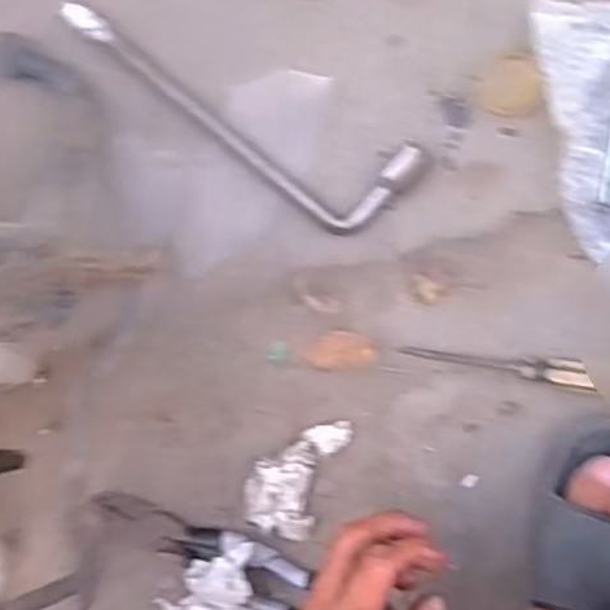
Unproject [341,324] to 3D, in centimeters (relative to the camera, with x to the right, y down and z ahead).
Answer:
(2.7, 1.4, 54.2)

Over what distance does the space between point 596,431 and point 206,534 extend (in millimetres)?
290

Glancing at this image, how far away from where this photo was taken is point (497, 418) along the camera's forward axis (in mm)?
523

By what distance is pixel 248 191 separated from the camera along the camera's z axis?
52.2cm

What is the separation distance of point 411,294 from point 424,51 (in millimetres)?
163

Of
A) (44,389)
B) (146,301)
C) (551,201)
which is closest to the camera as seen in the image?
(551,201)

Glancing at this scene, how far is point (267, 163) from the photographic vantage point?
20.47 inches

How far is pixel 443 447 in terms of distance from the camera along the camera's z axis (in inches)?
21.11

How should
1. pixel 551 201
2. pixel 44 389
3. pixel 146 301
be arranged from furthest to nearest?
1. pixel 44 389
2. pixel 146 301
3. pixel 551 201

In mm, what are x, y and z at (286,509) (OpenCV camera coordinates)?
(-13, 148, 543)

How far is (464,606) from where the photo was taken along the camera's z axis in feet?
1.795

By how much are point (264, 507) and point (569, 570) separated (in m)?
0.213

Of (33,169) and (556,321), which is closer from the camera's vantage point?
(556,321)

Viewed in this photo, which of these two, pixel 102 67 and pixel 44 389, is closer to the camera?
pixel 102 67

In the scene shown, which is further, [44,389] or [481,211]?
[44,389]

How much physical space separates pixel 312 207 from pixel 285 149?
0.140ft

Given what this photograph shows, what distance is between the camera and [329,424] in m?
0.552

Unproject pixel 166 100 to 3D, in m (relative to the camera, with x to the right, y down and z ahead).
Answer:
(-0.092, -0.137, 0.524)

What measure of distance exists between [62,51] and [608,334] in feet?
1.355

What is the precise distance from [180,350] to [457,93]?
265mm

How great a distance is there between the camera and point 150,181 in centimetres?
53.2

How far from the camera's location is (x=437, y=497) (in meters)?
0.537

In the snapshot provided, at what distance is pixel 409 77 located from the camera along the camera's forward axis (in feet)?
1.675
